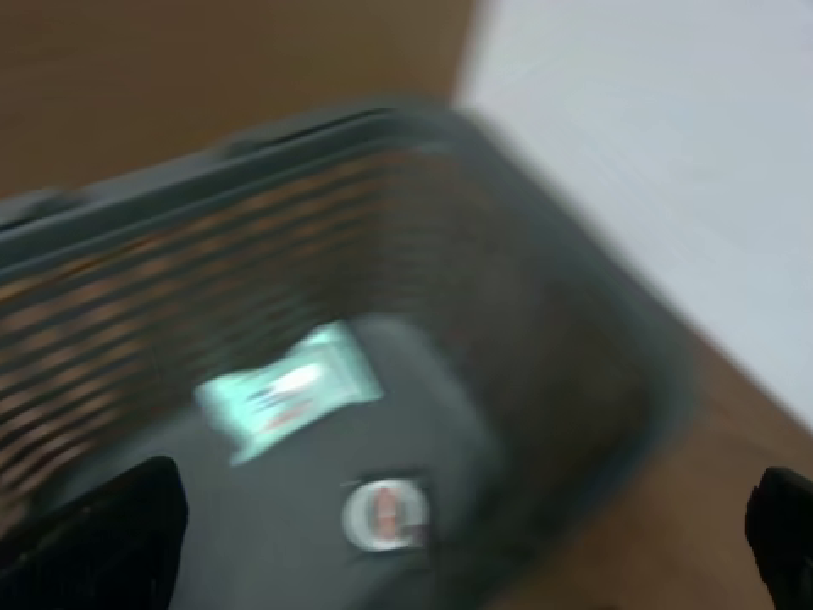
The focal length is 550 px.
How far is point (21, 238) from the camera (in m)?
0.26
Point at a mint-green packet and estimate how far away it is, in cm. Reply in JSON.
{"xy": [263, 404], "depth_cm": 47.9}
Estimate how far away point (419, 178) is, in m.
0.44
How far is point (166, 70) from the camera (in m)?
0.67
